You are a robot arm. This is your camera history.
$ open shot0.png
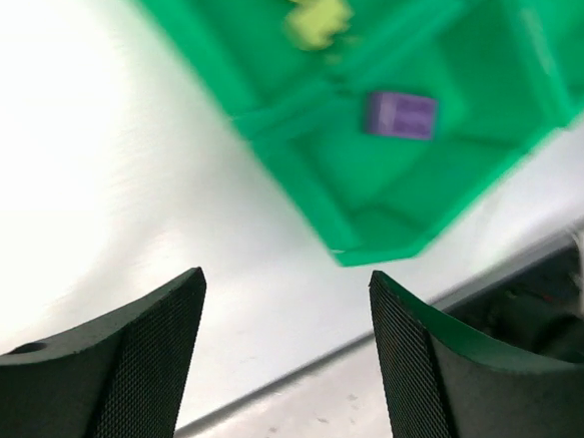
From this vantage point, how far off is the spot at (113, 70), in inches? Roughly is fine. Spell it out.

Ten inches.

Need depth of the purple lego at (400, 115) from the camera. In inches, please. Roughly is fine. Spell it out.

Eleven inches.

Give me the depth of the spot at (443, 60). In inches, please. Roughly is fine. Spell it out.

Twelve inches.

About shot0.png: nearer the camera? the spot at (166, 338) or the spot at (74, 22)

The spot at (166, 338).

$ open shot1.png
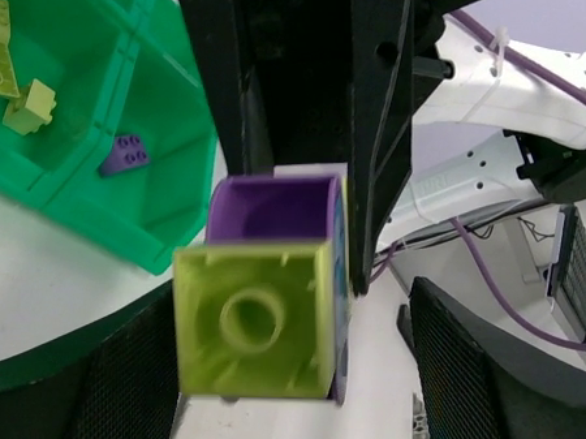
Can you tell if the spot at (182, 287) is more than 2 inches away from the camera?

Yep.

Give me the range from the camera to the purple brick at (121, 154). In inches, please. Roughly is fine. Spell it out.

Nineteen inches.

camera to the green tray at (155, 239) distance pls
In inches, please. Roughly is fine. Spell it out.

Eighteen inches.

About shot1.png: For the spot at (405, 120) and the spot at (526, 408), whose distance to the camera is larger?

The spot at (405, 120).

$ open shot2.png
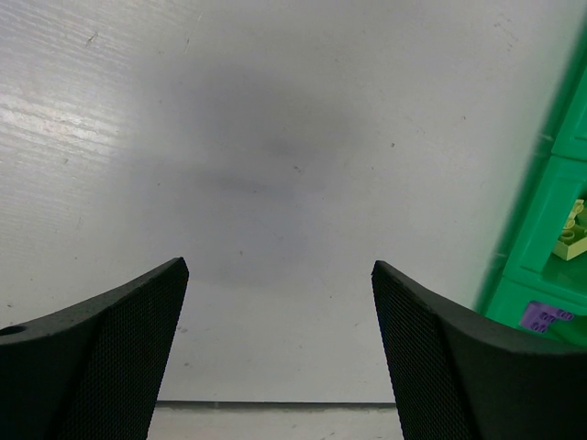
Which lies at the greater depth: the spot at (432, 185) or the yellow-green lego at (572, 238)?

The yellow-green lego at (572, 238).

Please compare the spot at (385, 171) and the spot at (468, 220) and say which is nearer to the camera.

The spot at (385, 171).

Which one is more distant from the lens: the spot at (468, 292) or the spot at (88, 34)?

The spot at (468, 292).

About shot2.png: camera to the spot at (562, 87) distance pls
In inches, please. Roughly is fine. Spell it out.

Twelve inches.

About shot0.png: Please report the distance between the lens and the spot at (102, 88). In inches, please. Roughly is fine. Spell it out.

Ten inches.

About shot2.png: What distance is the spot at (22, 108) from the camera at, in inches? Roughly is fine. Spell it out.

Eight inches.

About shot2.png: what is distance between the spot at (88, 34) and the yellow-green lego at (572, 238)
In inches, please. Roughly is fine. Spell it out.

Seventeen inches.

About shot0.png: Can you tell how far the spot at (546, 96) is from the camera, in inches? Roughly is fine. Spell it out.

Ten inches.

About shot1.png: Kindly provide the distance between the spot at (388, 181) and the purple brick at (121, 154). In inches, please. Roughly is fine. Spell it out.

Thirteen inches.

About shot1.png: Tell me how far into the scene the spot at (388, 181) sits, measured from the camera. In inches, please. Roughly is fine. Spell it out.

Eight inches.

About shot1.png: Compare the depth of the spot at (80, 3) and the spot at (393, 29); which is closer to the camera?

The spot at (393, 29).

